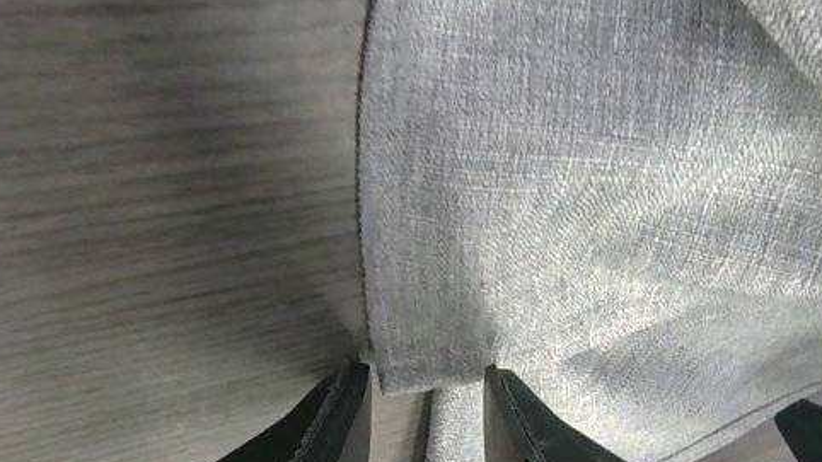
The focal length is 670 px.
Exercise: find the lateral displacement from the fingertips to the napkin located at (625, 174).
4.3 cm to the right

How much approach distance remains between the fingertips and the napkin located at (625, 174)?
2.8 cm

